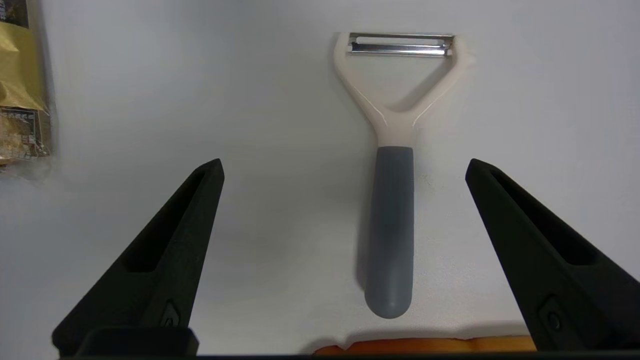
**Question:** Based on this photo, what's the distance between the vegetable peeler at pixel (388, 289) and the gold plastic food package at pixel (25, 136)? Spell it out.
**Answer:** twenty centimetres

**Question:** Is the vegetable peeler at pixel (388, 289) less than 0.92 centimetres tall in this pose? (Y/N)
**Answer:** N

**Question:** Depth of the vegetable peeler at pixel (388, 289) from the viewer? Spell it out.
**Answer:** fifteen centimetres

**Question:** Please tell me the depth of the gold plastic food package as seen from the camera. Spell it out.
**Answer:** seventeen centimetres

